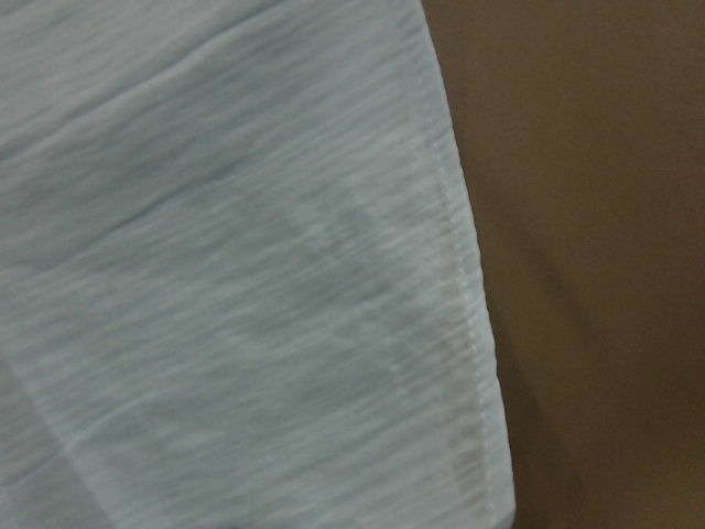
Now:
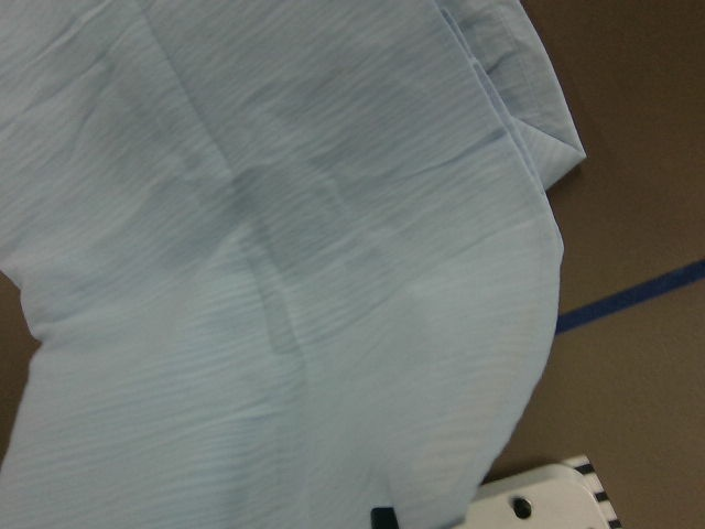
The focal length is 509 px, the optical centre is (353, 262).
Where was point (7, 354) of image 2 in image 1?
out of view
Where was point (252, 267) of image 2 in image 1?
out of view
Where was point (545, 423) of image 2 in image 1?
out of view
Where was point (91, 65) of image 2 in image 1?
out of view
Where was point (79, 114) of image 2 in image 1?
out of view
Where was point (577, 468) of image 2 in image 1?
out of view
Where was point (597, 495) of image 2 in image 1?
out of view
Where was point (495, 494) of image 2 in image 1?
out of view
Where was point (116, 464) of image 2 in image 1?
out of view
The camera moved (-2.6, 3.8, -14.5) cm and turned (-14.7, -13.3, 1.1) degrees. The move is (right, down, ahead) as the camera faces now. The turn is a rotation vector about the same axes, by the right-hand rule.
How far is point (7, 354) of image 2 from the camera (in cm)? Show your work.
In image 1: out of view, so can't triangulate
Depth by eye ≈ 38.6 cm
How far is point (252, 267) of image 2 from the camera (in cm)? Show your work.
In image 1: out of view, so can't triangulate
Depth by eye ≈ 31.5 cm
